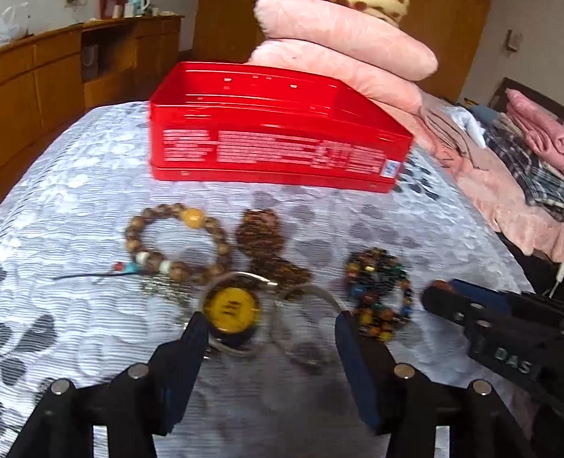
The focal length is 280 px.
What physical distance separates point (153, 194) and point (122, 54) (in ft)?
7.468

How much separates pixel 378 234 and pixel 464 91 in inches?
144.55

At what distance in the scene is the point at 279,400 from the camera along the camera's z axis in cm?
11.6

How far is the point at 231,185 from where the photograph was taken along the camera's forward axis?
0.237 m

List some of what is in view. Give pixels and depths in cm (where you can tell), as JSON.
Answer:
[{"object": "wooden cabinet", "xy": [44, 84]}, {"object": "red tin box", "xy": [271, 134], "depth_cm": 21.6}, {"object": "wooden bead bracelet", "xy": [176, 243]}, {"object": "yellow pendant", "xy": [231, 311], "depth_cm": 14.1}]

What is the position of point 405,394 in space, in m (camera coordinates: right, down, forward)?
(0.034, 0.044, 0.061)

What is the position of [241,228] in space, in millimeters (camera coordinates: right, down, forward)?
(-27, -1, 183)

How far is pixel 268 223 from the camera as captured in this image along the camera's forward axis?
0.639 feet

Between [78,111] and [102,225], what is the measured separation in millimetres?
1795

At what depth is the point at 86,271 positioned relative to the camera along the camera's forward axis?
0.143 m

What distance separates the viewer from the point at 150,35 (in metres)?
1.745

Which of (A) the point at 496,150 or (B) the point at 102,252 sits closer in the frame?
(B) the point at 102,252

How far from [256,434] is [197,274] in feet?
0.289

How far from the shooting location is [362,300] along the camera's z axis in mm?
158

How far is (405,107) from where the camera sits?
88.5cm

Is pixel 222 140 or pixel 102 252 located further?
pixel 222 140

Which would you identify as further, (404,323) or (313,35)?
(313,35)

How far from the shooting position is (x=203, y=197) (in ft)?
0.720
